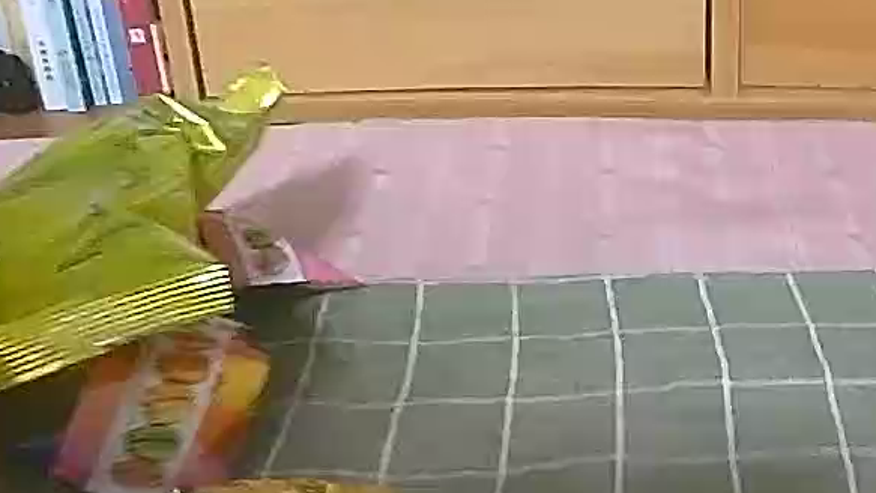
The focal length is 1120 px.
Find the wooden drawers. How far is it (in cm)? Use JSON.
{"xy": [690, 26], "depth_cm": 46.1}
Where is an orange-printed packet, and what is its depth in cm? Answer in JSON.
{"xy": [164, 424], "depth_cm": 26.5}
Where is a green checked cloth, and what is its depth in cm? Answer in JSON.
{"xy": [795, 432], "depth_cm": 27.6}
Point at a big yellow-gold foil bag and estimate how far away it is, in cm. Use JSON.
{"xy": [59, 266], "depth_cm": 25.7}
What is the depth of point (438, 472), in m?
0.282
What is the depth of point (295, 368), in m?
0.329
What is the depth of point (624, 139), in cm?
44.4
